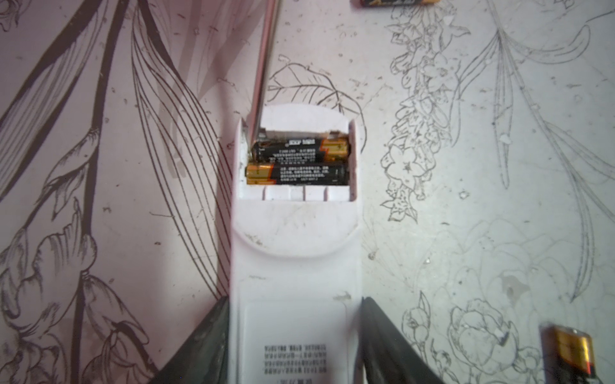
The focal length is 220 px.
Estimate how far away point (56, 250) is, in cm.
10.5
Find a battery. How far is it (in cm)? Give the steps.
Location: (315, 173)
Opposite edges: (245, 174), (347, 173)
Size in pixels = √((347 - 245)² + (174 - 173)²) = 102 px
Actual size ≈ 4.5 cm
Distance = focal length × actual size / size in pixels = 220 × 4.5 / 102 = 9.7 cm
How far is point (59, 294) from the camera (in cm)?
10.2
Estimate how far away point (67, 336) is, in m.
0.100
